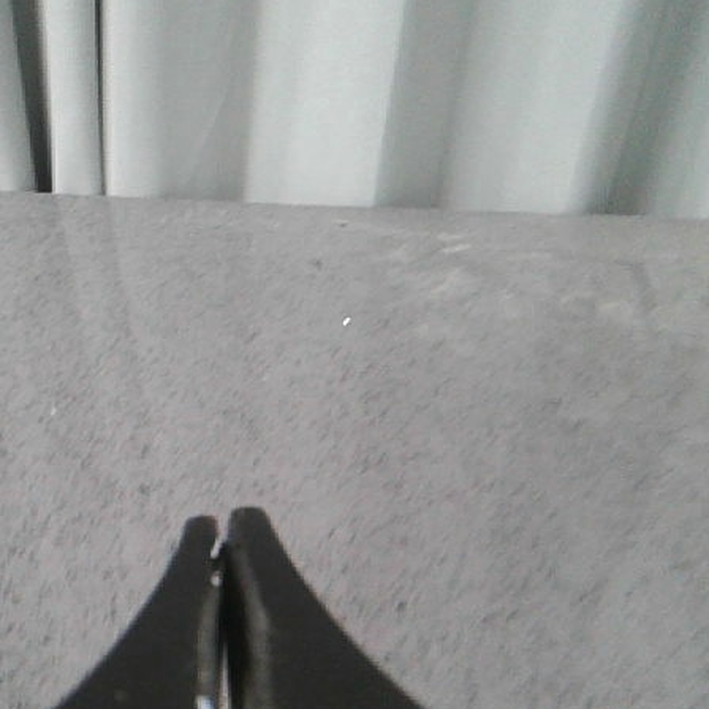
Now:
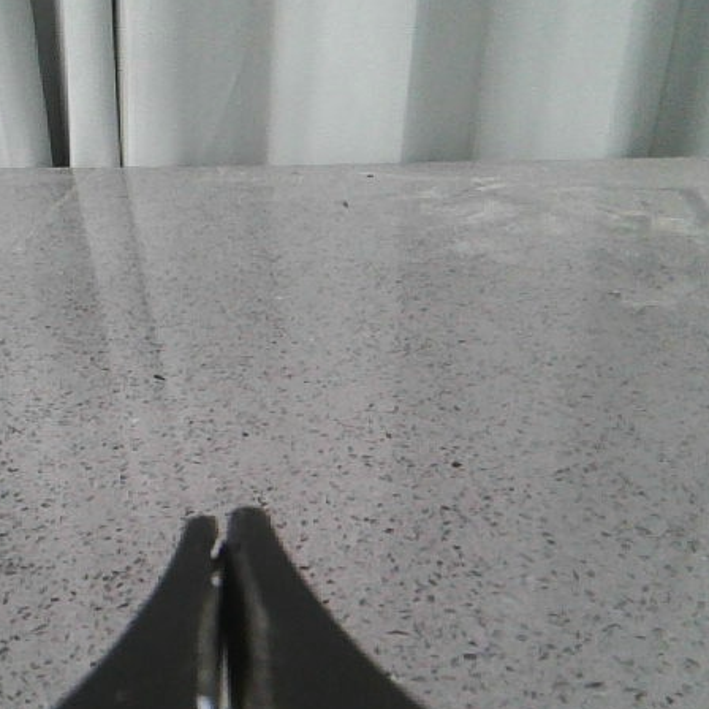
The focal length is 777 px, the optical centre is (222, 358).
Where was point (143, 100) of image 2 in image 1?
[126, 134]
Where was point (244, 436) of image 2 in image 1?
hidden
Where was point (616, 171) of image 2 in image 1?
[574, 233]
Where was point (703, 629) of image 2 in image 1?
out of view
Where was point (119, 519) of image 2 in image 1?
hidden
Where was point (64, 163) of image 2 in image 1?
[47, 188]
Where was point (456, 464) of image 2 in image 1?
[400, 610]
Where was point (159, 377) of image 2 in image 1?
[142, 490]
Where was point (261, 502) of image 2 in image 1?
hidden
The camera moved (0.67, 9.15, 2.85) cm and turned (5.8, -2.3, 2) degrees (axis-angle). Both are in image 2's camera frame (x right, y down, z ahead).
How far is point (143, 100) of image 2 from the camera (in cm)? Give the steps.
In image 1: (126, 134)
Lens distortion: small
With the camera's turn undone = (126, 134) rotated by (-5.8, 2.3, -2) degrees = (153, 221)
Parallax in y = 221 - 100 = 121 px
Pixels from centre = 221 - 358 = -137 px
Depth = (focal length * move down - pixels from centre * move ahead) / parallax = (777 * 9.15 - (-137) * 2.85) / 121 = (7109.55 - (-390.45)) / 121 = 7500 / 121 = 62.0 cm
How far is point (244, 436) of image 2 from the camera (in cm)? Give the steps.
In image 1: hidden, so can't triangulate
Depth: about 28.6 cm
